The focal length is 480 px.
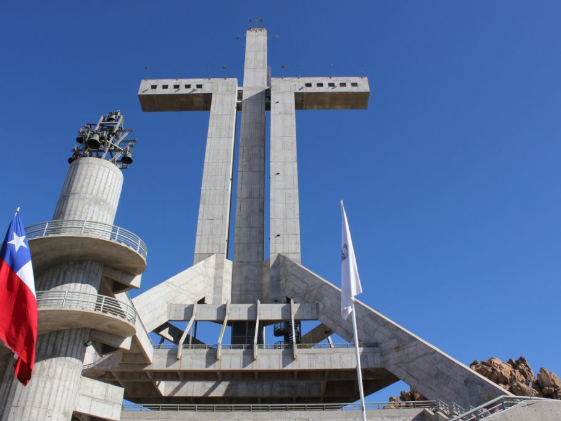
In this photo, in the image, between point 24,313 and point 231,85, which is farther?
point 231,85

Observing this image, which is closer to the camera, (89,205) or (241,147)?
(89,205)

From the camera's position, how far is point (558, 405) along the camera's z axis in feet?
47.4

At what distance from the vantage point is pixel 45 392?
1576cm

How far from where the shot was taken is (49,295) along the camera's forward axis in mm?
16385

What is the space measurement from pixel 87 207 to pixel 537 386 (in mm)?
38043

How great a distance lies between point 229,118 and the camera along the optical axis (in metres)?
39.3

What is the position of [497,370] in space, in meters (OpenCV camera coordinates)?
(18.09, 13.37, 40.39)

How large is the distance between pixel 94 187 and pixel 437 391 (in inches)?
675

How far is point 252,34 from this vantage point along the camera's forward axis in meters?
45.0

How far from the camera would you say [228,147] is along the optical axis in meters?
37.9

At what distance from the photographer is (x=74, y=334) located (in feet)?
56.9

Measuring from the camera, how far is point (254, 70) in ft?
141

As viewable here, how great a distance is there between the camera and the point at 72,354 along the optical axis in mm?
16949

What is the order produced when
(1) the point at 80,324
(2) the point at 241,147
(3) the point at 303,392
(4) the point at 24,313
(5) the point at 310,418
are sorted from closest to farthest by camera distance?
(4) the point at 24,313 → (1) the point at 80,324 → (5) the point at 310,418 → (3) the point at 303,392 → (2) the point at 241,147

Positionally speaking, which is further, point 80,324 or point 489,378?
point 489,378

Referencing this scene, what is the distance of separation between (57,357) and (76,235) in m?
4.19

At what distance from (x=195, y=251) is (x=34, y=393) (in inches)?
728

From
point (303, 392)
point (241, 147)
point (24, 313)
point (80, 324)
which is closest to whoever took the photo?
point (24, 313)

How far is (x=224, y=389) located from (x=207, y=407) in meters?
3.81

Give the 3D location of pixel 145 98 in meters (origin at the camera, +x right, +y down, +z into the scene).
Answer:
(-11.63, -9.64, 41.58)

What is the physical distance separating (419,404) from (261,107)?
88.5ft

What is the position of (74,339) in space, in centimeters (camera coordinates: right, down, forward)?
(-734, 460, 1721)
